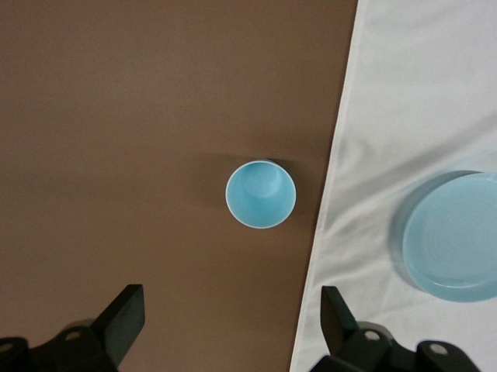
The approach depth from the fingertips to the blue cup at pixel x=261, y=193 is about 25 centimeters.
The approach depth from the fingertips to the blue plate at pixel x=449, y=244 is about 25 centimeters.
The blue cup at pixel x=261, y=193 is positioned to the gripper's right.
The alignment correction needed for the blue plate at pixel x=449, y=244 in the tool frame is 29 centimeters to the right and 4 centimeters down.
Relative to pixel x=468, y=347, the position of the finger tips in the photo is higher.
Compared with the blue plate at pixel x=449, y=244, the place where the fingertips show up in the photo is lower.
